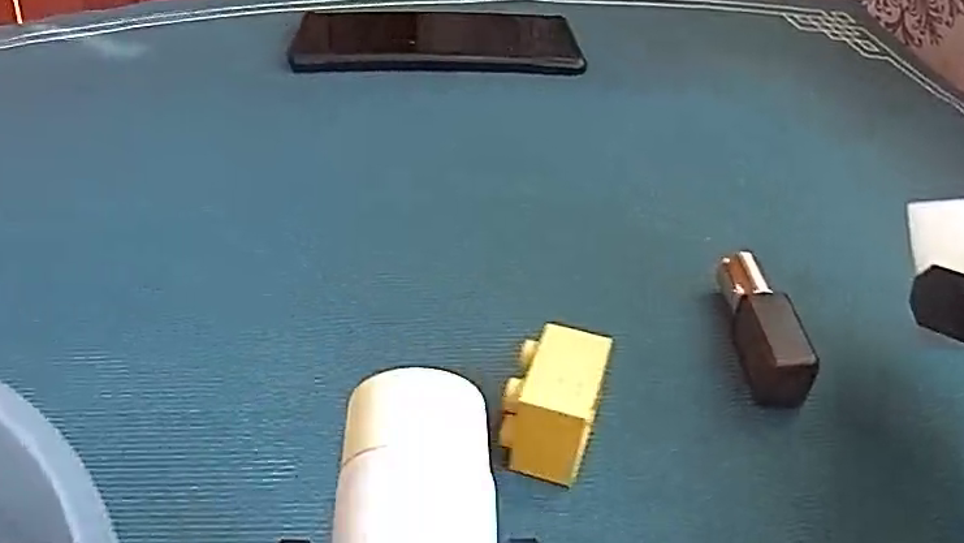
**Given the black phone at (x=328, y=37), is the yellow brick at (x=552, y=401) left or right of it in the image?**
Right

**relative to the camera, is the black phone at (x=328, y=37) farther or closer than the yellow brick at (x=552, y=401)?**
Farther

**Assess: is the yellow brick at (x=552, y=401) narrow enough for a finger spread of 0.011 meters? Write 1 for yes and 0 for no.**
0

